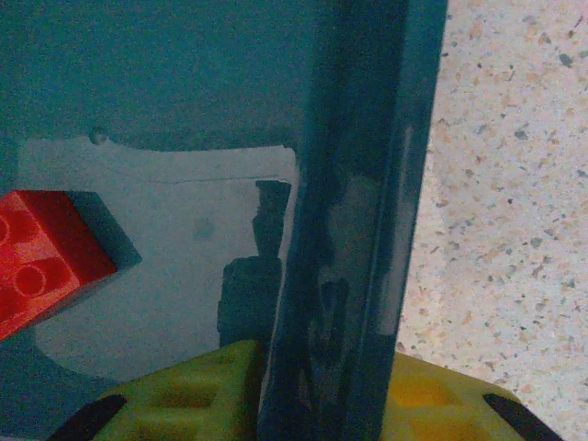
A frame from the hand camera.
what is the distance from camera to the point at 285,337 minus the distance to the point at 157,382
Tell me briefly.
by 0.042 m
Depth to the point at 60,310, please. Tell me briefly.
Somewhere near 0.115 m.
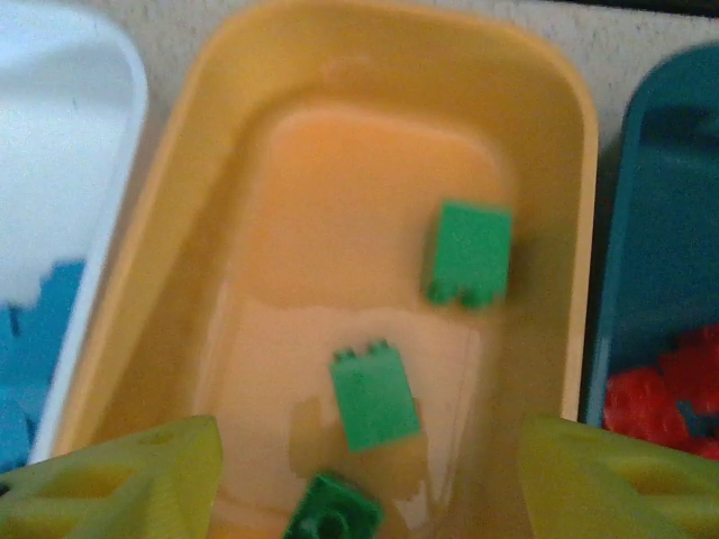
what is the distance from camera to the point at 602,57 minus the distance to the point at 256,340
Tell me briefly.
by 0.044 m
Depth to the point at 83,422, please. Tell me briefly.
Somewhere near 0.144 m.
